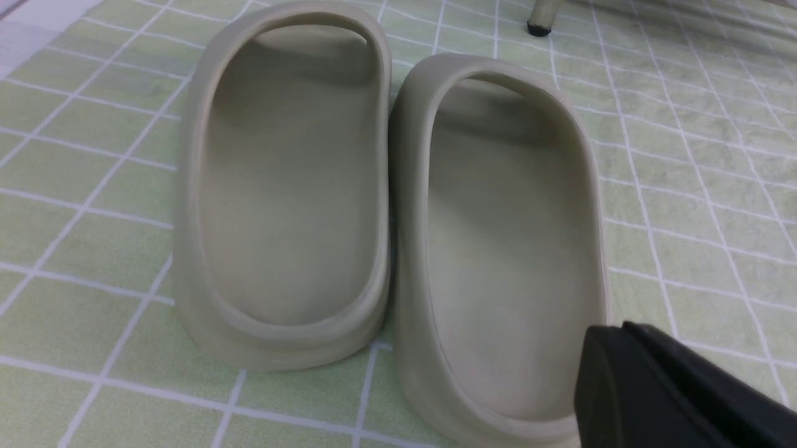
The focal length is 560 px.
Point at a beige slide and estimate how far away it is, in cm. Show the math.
Location: (281, 218)
Opposite edges: (178, 184), (387, 186)
Span in pixels = √((387 − 178)² + (186 − 184)²) = 209 px
Real span ≈ 8.8 cm
Distance from the camera = focal length × real span ÷ span in pixels = 560 × 8.8 ÷ 209 = 23.6 cm
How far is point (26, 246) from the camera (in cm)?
23.9
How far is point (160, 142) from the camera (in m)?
0.30
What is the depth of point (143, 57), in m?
0.35
